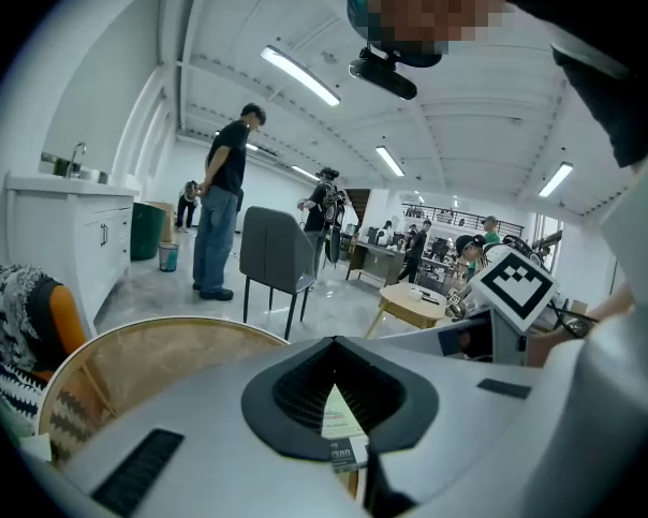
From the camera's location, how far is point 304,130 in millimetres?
3126

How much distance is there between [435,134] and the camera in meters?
2.013

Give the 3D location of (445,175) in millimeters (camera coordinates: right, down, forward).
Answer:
(2994, -2085, 3123)

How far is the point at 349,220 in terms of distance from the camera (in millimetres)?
5376

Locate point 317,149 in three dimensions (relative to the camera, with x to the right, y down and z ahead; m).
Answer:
(-0.217, -3.026, 3.960)

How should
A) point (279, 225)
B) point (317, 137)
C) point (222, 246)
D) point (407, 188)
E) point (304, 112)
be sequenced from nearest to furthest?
point (279, 225), point (222, 246), point (304, 112), point (317, 137), point (407, 188)

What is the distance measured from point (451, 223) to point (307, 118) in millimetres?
4976

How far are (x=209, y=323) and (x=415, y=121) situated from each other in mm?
3098

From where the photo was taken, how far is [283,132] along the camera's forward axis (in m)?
3.365

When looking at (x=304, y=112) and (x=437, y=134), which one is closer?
(x=437, y=134)

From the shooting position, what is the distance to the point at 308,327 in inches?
49.71

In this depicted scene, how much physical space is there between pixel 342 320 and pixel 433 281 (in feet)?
11.420

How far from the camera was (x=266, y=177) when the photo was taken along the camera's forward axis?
4.714 m

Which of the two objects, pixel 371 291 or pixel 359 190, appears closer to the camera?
pixel 371 291

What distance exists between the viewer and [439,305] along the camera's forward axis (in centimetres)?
112.7

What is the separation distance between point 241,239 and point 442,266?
4458 millimetres

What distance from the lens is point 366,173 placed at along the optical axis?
4.606 m

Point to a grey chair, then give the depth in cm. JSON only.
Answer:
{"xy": [274, 253], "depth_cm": 81.0}

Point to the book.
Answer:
(342, 420)
